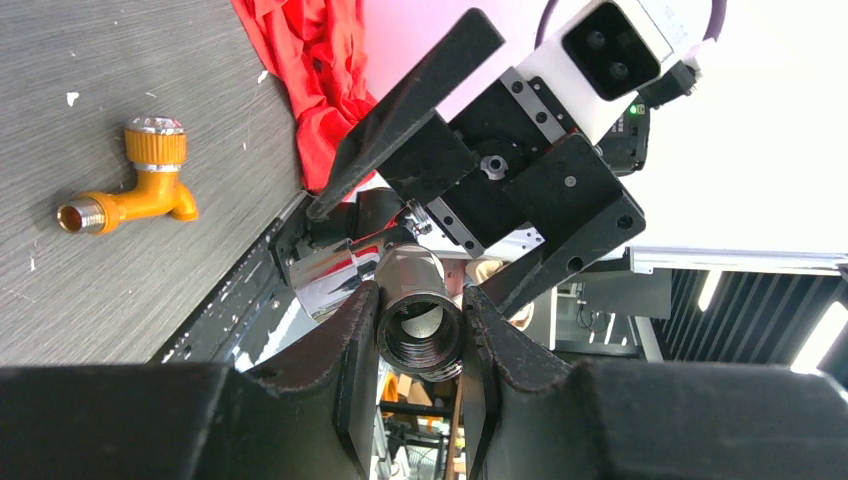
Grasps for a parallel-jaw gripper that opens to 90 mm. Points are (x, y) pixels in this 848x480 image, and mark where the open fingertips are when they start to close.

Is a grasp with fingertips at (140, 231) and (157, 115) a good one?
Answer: Yes

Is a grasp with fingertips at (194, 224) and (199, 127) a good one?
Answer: No

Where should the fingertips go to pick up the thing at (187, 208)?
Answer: [[123, 100], [136, 230]]

